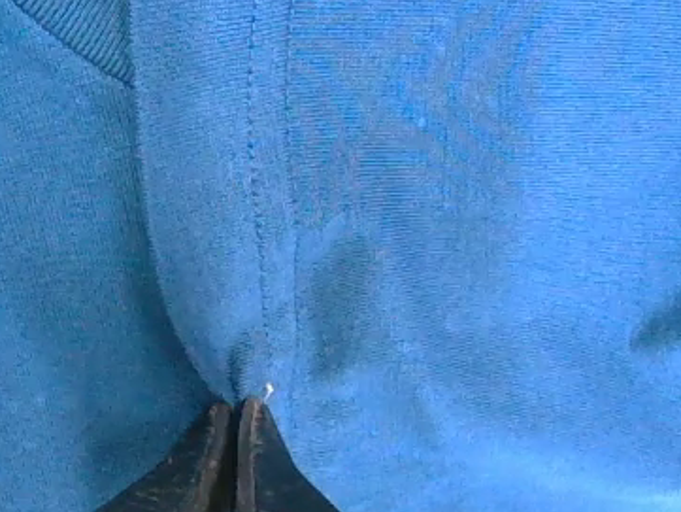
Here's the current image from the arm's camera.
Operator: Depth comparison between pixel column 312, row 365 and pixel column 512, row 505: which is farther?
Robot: pixel column 512, row 505
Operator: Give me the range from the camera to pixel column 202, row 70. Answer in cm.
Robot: That's 11.8 centimetres.
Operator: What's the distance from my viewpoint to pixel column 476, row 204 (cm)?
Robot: Roughly 14.5 centimetres.
